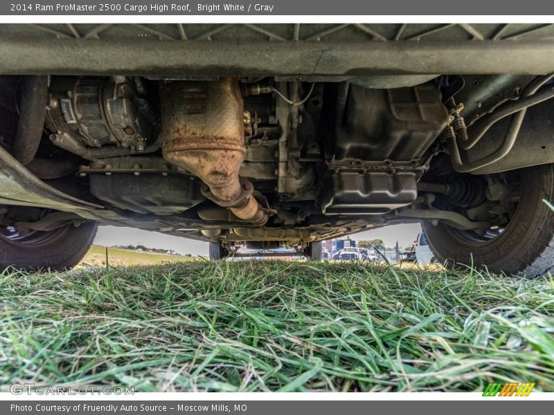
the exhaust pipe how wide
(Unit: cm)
19.4 centimetres

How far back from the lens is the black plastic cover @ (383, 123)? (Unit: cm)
81.9 centimetres

